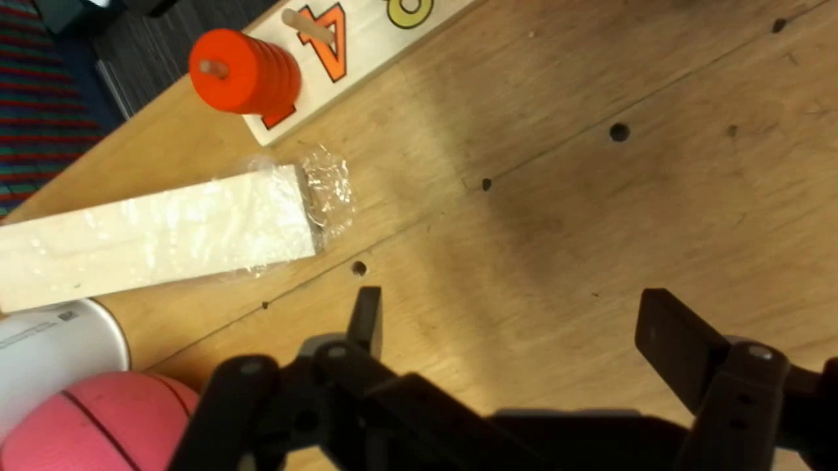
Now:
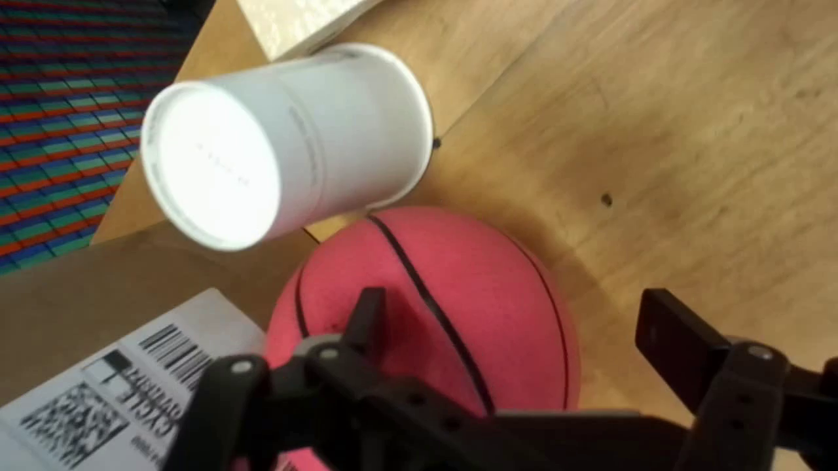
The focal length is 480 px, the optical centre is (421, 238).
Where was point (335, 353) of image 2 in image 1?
on the gripper
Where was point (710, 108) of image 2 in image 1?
hidden
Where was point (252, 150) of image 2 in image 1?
out of view
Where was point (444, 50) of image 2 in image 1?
[140, 325]
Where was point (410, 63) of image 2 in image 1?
[118, 324]
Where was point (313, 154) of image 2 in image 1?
out of view
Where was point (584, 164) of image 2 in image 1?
hidden
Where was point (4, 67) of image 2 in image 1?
out of view
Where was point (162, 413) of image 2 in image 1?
out of view
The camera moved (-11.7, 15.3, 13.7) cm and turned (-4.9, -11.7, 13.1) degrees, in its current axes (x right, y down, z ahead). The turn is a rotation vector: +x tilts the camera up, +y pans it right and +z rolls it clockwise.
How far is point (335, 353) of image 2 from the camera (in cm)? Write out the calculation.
Match in image 1: it moves with the camera, so can't triangulate
Depth ≈ 11.5 cm
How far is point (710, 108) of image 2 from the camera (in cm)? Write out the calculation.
Match in image 1: hidden, so can't triangulate
Depth ≈ 19.6 cm
